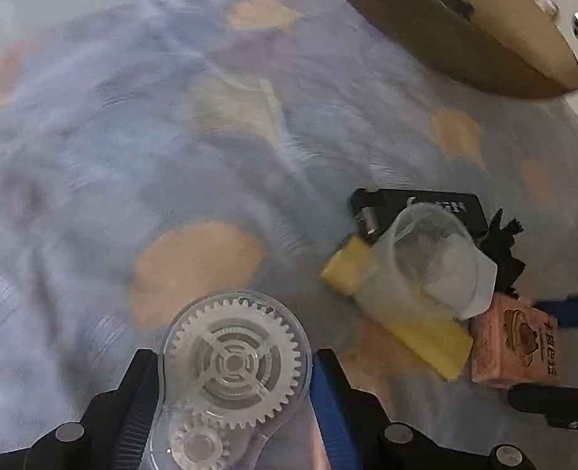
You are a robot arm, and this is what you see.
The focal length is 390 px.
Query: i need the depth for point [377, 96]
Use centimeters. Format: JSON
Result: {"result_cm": 22.0}
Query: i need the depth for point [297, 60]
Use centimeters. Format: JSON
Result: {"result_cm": 21.1}
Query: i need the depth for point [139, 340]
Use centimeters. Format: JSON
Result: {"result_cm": 12.4}
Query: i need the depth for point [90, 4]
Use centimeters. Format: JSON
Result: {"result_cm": 18.7}
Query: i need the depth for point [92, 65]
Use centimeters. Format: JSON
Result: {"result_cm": 16.5}
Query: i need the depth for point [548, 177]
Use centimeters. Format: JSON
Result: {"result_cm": 26.2}
